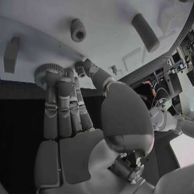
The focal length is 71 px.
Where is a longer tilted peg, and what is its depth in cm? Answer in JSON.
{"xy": [144, 31], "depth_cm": 5.4}
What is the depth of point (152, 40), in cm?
5.0
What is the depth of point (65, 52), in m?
0.10
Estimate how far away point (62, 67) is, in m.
0.12
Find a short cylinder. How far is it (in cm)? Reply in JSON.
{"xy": [78, 29], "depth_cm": 4.7}
